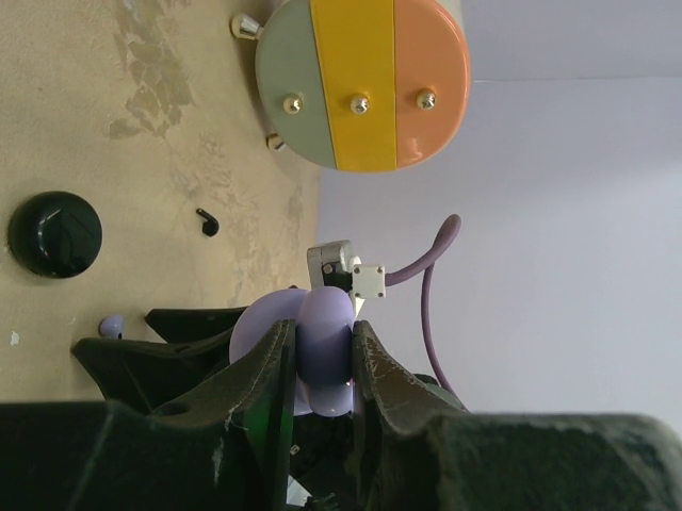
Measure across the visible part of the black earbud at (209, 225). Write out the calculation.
Physical size: about 2.6 cm
Edges: (205, 211), (213, 235)
Size in the image = sqrt((213 - 205)^2 + (235 - 211)^2) = 25 px
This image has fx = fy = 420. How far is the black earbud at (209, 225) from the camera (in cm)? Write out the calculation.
Depth = focal length * physical size / size in the image = 420 * 2.6 / 25 = 43.7 cm
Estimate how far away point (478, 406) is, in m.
0.78
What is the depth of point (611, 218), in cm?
78.2
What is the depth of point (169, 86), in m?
0.34
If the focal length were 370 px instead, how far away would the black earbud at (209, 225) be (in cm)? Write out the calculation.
Depth = focal length * physical size / size in the image = 370 * 2.6 / 25 = 38.5 cm
